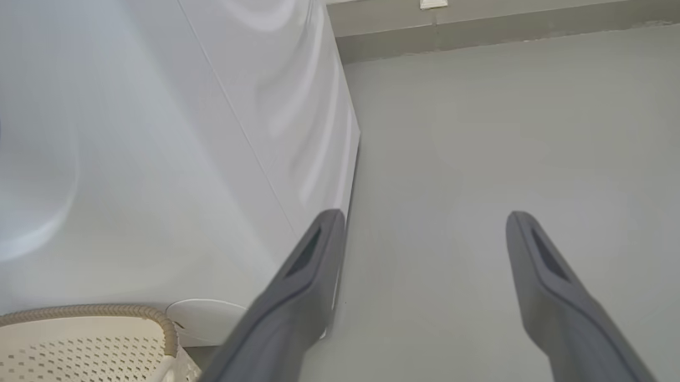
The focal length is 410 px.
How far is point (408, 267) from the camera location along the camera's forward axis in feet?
1.929

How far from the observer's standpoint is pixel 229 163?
0.350m

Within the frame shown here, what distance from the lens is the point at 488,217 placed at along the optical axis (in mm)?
615

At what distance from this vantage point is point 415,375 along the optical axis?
0.473 m

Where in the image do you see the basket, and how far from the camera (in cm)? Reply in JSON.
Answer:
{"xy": [71, 357], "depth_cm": 55.1}

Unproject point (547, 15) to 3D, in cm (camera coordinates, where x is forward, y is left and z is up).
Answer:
(95.3, -51.7, 44.5)

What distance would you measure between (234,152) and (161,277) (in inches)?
6.85

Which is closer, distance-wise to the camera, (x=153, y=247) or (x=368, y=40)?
(x=153, y=247)

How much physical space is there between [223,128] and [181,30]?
76 millimetres

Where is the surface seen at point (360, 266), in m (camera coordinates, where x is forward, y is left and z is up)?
(0.615, -0.030, -0.112)

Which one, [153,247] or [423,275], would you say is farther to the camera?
[423,275]

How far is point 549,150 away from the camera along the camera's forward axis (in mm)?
688

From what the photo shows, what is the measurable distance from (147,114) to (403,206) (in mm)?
454

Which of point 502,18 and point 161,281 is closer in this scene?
point 161,281

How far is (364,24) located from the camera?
1109 millimetres

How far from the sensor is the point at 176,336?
0.435 meters

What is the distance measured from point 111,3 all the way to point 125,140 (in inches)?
4.00

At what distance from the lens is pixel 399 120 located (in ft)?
2.884
